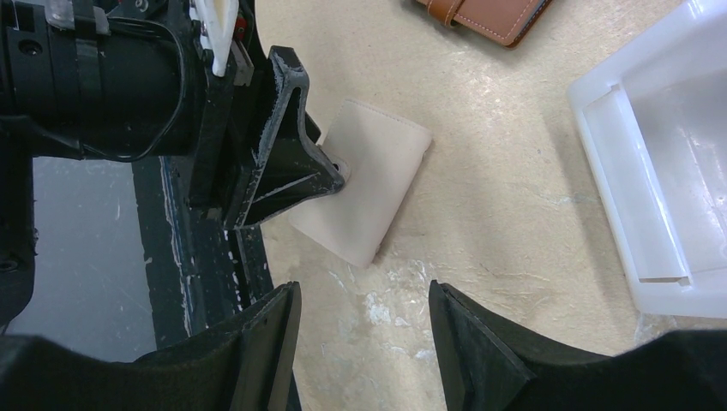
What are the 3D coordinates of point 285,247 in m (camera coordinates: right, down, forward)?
(-0.071, 0.031, 0.309)

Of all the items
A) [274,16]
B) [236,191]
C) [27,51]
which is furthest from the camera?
[274,16]

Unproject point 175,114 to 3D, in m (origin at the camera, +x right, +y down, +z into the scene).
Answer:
(-0.080, -0.040, 0.151)

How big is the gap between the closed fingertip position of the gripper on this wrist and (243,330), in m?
0.066

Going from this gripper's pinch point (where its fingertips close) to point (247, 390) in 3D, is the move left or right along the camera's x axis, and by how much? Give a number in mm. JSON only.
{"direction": "left", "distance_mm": 25}

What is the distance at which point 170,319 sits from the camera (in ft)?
1.152

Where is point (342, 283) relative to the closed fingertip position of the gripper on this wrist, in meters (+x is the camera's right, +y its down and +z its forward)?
(-0.019, 0.030, 0.135)

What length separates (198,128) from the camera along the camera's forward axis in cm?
15.5

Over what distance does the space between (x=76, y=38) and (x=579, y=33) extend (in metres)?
0.255

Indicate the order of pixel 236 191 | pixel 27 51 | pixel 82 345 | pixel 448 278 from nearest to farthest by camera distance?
pixel 27 51 < pixel 236 191 < pixel 448 278 < pixel 82 345

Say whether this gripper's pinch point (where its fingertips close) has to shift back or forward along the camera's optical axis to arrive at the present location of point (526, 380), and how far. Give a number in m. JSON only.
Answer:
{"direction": "back", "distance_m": 0.090}

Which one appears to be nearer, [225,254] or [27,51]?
[27,51]

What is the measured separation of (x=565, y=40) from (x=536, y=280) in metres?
0.149

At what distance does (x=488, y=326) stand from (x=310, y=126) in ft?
0.673

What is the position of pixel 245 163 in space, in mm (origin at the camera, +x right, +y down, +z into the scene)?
(-57, -22, 169)

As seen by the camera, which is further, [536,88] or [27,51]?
[536,88]

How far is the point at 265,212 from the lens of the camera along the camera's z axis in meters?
0.217

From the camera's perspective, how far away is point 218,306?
1.088 ft

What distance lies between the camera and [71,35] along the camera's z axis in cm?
13.2

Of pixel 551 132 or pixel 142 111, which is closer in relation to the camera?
pixel 142 111

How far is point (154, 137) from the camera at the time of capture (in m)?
0.155

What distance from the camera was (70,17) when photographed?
0.426ft

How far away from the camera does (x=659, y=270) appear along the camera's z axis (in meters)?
0.168

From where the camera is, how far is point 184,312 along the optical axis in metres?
0.342

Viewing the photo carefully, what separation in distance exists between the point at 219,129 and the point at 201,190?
3.8 centimetres

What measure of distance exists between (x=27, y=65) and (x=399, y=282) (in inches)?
8.62

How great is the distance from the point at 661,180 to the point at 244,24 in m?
0.222
